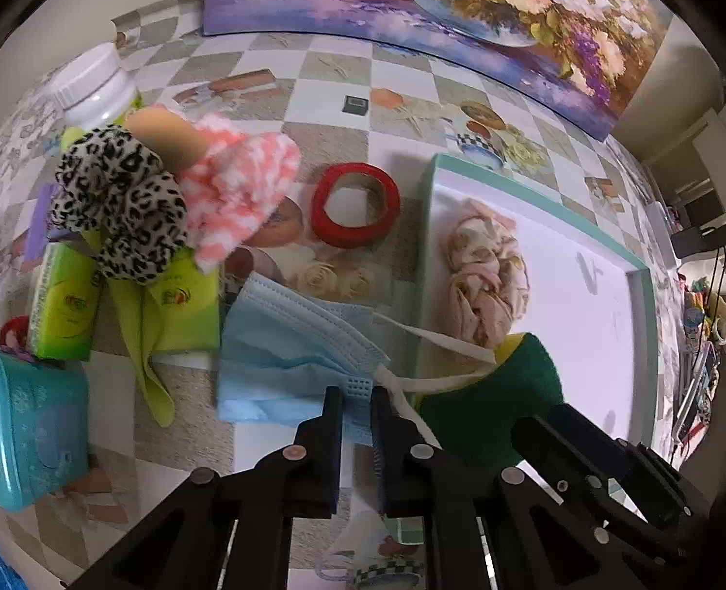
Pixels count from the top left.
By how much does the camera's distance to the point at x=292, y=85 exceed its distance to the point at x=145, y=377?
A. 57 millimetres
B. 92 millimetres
B

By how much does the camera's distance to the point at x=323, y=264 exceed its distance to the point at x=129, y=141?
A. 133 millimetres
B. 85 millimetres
B

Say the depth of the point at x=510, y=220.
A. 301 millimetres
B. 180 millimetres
B

